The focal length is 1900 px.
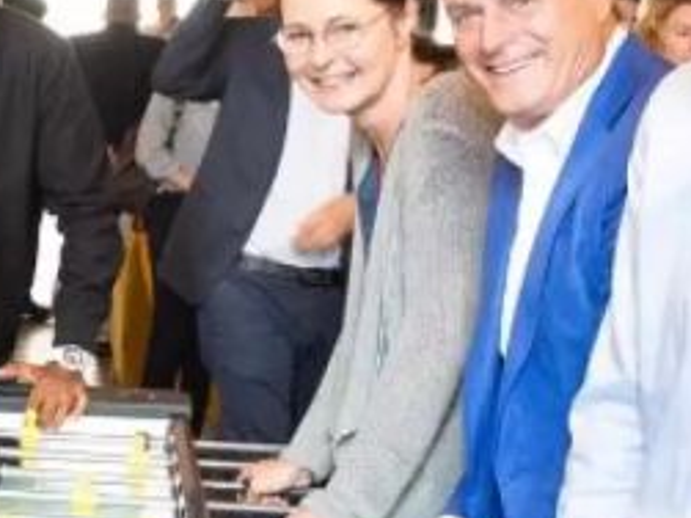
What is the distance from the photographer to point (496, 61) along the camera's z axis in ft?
8.35

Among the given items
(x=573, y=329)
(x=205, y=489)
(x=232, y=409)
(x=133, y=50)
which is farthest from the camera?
(x=133, y=50)

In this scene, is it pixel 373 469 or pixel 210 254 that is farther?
pixel 210 254

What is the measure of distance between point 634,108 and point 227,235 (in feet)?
7.05

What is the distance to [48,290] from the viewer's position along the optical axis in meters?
9.21

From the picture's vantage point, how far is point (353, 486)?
270cm

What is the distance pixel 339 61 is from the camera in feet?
10.6

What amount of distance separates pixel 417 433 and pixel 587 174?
0.56 meters

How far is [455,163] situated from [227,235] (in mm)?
1639

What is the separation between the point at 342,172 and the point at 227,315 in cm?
43

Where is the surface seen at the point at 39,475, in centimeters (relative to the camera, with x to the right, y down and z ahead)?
(-44, 32, 277)

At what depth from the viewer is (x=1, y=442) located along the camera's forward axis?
293 cm

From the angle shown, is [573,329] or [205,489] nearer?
[573,329]

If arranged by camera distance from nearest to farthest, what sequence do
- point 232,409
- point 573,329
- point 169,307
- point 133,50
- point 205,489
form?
1. point 573,329
2. point 205,489
3. point 232,409
4. point 169,307
5. point 133,50

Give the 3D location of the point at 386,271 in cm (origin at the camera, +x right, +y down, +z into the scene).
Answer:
(6, 2, 297)

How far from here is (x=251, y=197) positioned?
447 cm

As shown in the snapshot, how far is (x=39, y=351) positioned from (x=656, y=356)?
5.82 meters

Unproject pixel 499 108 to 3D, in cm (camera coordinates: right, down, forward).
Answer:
(20, -20, 265)

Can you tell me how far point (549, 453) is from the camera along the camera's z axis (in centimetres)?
240

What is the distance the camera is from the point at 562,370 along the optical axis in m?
2.37

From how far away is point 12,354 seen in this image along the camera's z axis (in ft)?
13.2

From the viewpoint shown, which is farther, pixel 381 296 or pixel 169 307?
pixel 169 307

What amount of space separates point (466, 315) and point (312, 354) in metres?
1.68
